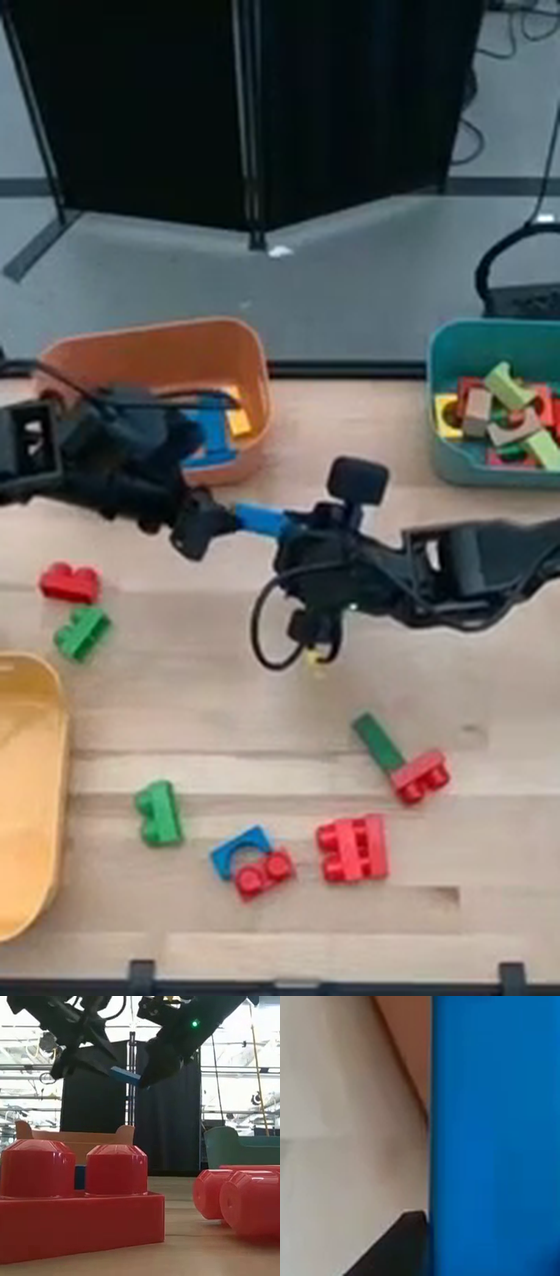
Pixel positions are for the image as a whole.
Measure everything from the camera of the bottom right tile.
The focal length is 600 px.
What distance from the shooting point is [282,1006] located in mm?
330

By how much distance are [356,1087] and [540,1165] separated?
24.1cm

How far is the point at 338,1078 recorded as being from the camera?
12.91 inches

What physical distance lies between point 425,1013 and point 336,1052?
0.184ft

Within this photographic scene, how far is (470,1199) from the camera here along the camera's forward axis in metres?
0.100

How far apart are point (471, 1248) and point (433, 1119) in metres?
0.023

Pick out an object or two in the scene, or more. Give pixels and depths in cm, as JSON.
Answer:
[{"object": "blue bar", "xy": [503, 1100], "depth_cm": 10.1}]

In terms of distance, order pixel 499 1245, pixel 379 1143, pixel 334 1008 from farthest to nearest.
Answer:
pixel 334 1008 → pixel 379 1143 → pixel 499 1245

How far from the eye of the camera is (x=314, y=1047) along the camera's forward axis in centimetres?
32.9

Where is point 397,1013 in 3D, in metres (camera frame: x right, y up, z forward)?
(-0.012, 0.069, 0.338)

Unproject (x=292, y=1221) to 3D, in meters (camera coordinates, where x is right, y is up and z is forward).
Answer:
(-0.059, -0.039, 0.278)

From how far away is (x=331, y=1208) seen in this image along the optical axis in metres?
0.291

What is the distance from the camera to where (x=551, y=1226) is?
99mm

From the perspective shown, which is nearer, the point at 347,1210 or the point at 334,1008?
the point at 347,1210

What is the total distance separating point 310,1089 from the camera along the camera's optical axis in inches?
12.42

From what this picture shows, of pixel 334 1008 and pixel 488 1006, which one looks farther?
pixel 334 1008

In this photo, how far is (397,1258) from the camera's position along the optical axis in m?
0.084
